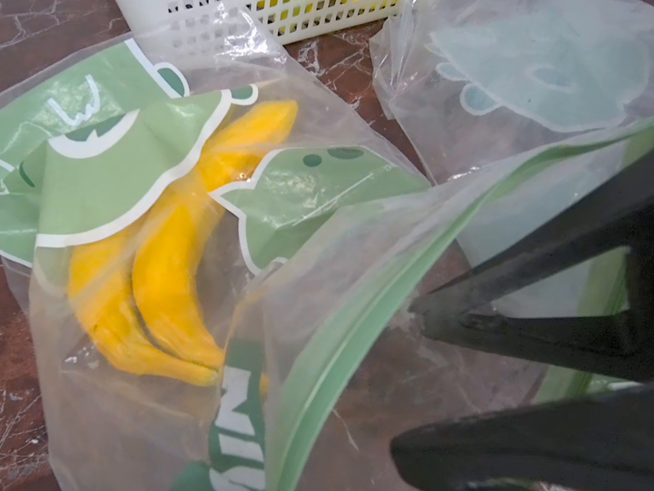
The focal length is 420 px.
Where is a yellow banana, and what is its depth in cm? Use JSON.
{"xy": [189, 213], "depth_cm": 19.8}
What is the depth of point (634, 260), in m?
0.111
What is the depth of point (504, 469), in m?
0.087
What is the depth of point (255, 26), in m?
0.307
